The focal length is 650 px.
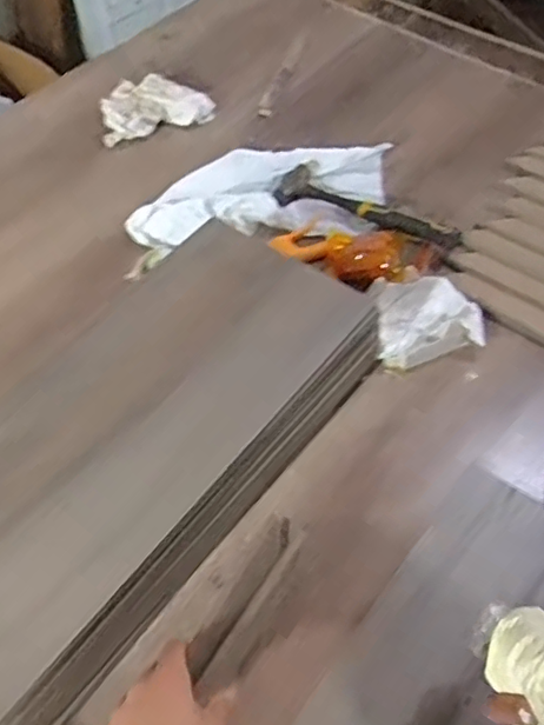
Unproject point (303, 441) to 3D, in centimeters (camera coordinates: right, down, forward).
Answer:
(3.4, 8.7, 70.5)

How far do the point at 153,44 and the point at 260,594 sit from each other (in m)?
1.039

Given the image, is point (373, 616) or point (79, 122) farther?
point (79, 122)

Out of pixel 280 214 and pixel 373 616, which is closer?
pixel 373 616

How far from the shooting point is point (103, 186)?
3.451ft

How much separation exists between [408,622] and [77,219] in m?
0.734

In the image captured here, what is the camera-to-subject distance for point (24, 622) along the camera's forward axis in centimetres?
61.1

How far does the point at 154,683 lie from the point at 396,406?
0.423 meters

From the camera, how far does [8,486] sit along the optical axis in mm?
629

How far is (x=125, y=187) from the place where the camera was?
3.478ft

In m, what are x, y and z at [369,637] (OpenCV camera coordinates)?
(0.097, 0.275, 0.637)

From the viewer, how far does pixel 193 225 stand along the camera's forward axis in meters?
0.917

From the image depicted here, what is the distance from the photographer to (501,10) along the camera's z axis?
1975 mm

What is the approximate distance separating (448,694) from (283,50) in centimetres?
102.0

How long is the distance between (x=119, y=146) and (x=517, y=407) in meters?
0.741

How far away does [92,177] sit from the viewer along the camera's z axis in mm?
1055

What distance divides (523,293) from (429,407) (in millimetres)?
206

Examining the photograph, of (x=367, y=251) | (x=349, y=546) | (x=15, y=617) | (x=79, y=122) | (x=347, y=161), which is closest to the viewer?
(x=15, y=617)

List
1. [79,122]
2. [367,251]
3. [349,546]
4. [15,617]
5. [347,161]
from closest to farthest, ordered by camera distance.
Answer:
[15,617] → [349,546] → [367,251] → [347,161] → [79,122]

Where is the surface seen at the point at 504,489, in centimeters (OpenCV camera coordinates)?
(25.2, 13.8, 70.0)

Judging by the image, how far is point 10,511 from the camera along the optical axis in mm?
628

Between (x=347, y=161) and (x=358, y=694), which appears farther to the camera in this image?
(x=347, y=161)

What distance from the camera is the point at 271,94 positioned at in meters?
1.132
